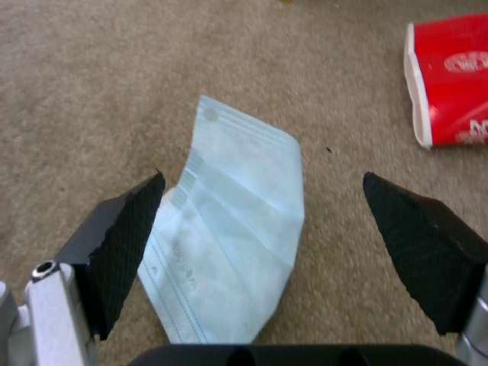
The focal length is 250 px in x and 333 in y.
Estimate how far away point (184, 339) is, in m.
0.13
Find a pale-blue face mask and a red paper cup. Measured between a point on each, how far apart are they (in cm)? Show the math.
Pale-blue face mask: pixel (216, 267), depth ≈ 14.4 cm
Red paper cup: pixel (446, 51), depth ≈ 25.2 cm
Difference across the image ≈ 26.0 cm
Depth difference = 25.2 − 14.4 = 10.8 cm
Distance = √(difference across the image² + depth difference²) = √(26.0² + 10.8²) = 28.2 cm
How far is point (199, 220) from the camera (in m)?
0.15
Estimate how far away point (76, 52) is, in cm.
26.2
